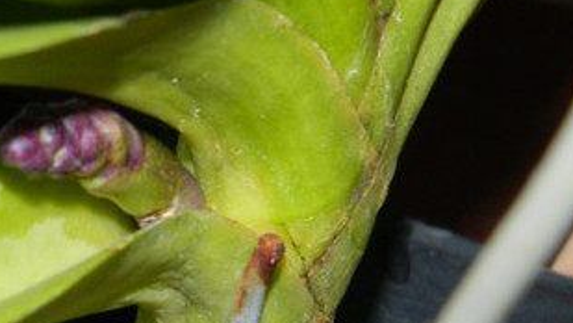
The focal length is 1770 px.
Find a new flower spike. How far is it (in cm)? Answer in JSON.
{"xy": [101, 158], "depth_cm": 20.4}
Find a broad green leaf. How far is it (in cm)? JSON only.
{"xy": [114, 64], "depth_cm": 20.1}
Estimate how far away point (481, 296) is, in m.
0.17
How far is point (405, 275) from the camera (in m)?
0.32
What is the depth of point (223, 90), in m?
0.21
